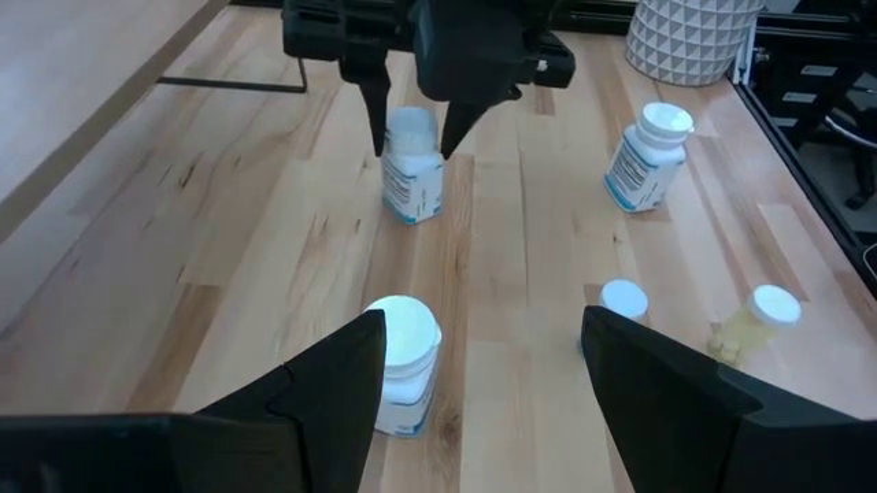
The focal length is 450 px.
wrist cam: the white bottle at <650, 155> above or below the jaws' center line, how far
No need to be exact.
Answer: 7 millimeters up
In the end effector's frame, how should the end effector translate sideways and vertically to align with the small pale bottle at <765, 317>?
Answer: 181 millimeters right, 70 millimeters down
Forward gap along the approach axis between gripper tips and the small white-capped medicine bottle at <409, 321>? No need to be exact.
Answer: Approx. 96 millimeters
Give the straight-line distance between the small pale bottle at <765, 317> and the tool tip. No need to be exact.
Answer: Approx. 237 millimeters
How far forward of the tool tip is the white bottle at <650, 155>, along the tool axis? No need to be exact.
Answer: Approx. 265 millimeters
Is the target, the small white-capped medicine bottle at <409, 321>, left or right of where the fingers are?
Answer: Left
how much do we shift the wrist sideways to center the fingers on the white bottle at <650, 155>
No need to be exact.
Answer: 156 millimeters right
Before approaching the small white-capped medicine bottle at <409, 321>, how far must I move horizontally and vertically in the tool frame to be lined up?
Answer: 27 millimeters left, 51 millimeters down
